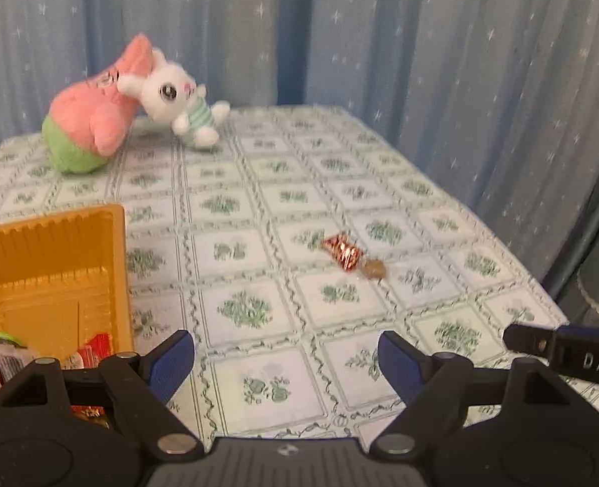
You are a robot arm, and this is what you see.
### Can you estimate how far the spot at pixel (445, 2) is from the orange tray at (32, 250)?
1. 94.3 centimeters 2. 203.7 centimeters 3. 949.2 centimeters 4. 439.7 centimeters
1. 94.3 centimeters

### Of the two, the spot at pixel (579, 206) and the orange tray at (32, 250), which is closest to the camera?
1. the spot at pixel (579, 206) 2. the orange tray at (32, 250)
2. the orange tray at (32, 250)

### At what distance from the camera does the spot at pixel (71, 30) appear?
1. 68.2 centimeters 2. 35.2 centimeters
1. 68.2 centimeters

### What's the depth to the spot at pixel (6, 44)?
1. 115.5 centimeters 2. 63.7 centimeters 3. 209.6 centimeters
2. 63.7 centimeters

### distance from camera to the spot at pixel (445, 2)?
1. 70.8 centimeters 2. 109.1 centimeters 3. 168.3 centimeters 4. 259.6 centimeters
1. 70.8 centimeters

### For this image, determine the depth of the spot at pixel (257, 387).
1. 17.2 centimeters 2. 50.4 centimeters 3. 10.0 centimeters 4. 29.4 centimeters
4. 29.4 centimeters

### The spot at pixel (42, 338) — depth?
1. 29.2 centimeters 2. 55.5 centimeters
1. 29.2 centimeters

